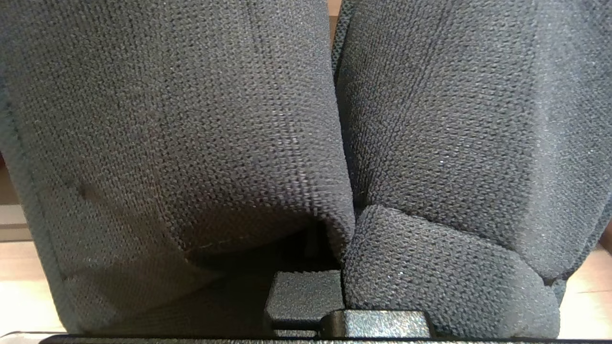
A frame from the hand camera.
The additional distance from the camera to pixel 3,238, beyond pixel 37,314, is 13.3 cm.
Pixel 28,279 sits 78.1 cm from the camera.
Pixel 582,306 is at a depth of 77.8 cm.
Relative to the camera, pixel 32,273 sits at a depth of 79.5 cm.
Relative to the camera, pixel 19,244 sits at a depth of 86.0 cm.
